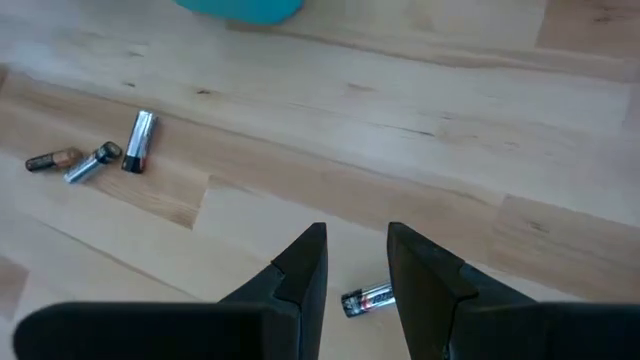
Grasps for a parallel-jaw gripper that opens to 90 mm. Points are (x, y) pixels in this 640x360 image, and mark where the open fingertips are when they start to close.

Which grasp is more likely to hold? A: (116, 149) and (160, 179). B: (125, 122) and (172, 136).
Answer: B

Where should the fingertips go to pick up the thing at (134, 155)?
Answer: [[127, 140], [161, 146]]

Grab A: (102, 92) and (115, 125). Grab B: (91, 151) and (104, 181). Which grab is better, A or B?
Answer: B

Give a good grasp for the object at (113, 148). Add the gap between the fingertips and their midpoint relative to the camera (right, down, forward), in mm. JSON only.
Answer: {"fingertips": [[91, 148], [104, 183]], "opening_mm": 36, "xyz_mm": [-188, -15, 270]}

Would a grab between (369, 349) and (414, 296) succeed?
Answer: No

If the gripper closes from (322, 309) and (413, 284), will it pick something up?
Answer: Yes

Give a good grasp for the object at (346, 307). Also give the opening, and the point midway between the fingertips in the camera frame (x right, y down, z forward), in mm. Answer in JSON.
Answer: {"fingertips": [[356, 269], [377, 327]], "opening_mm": 36, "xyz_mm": [26, 70, 198]}

